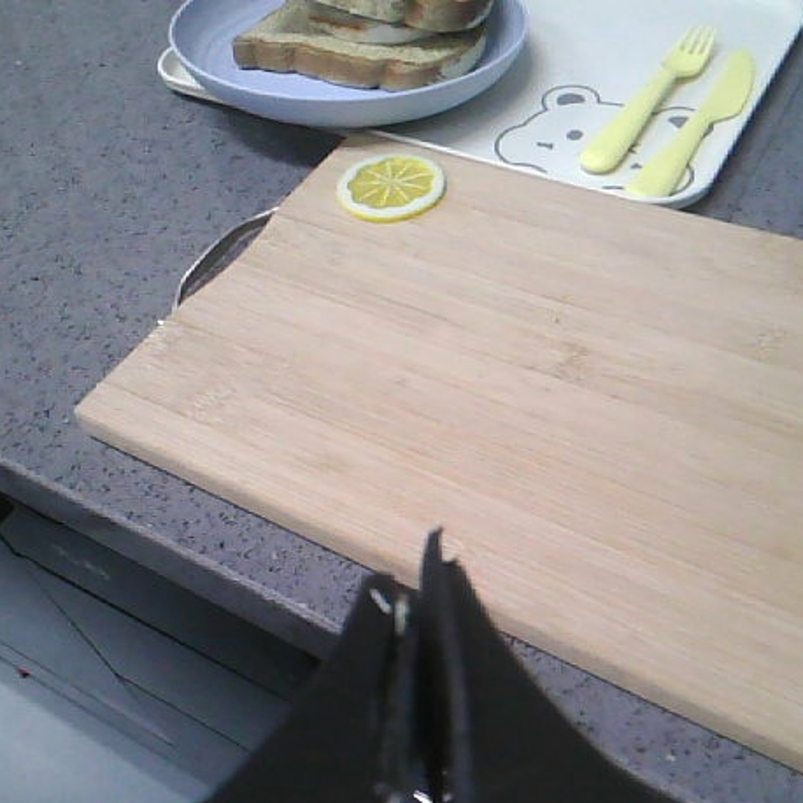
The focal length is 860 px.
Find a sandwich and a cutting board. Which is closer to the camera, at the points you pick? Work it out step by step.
Sandwich: pixel (391, 44), depth ~ 52.8 cm
Cutting board: pixel (663, 421), depth ~ 35.1 cm
Compare the depths: 35.1 < 52.8
Closer to the camera: cutting board
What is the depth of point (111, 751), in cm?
105.3
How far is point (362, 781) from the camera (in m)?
0.068
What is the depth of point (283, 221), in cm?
45.9
